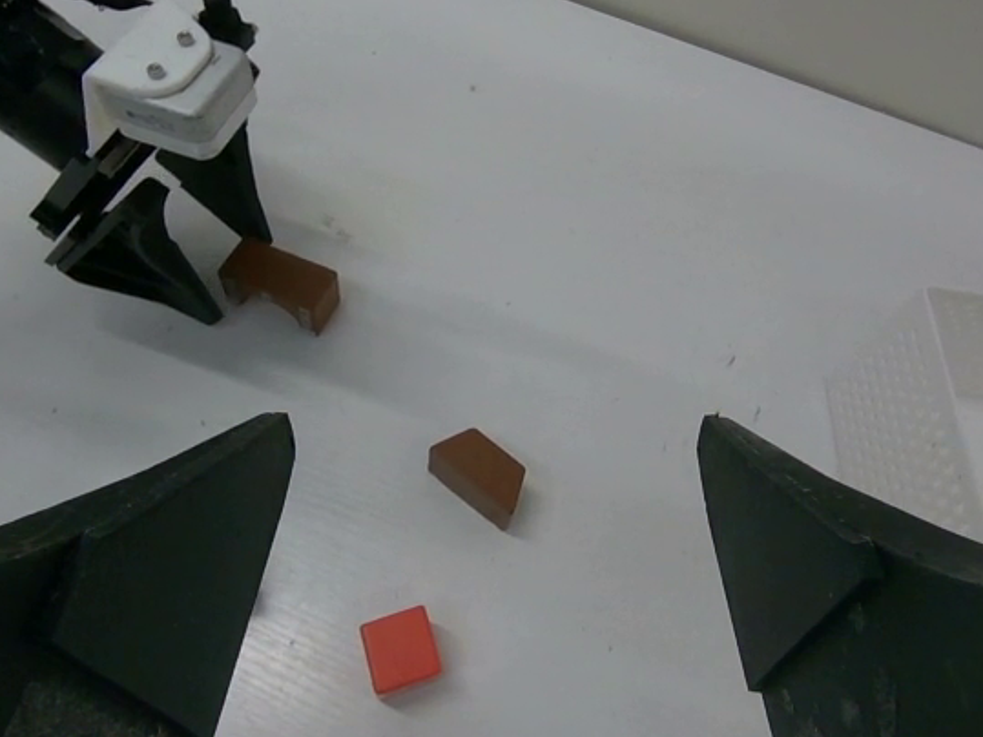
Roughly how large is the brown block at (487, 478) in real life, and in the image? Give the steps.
Physical size ≈ 4.8 cm
Edges: (440, 441), (516, 501)
Size in pixels = √((516 − 440)² + (501 − 441)²) = 97 px
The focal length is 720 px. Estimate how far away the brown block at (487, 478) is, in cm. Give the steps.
Distance = focal length × physical size ÷ size in pixels = 720 × 4.8 ÷ 97 = 35.6 cm
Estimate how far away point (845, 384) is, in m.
0.421
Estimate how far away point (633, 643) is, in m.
0.349
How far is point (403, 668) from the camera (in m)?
0.302
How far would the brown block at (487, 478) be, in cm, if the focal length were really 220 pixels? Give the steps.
Distance = focal length × physical size ÷ size in pixels = 220 × 4.8 ÷ 97 = 10.9 cm
